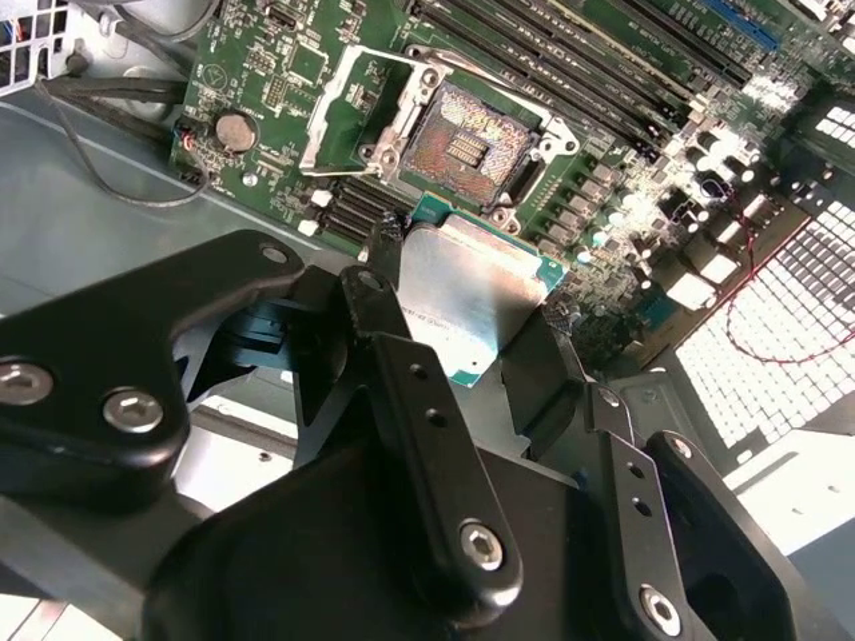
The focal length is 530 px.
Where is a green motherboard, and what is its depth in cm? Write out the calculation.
Location: (595, 127)
Opposite edges: (211, 175), (752, 175)
Size in the image = 752 - 211 = 541 px
Real size ~ 29.6 cm
Depth = focal length * real size / size in the image = 530 * 29.6 / 541 = 29.0 cm
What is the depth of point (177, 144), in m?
0.289
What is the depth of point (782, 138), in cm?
27.6
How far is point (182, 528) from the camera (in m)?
0.063
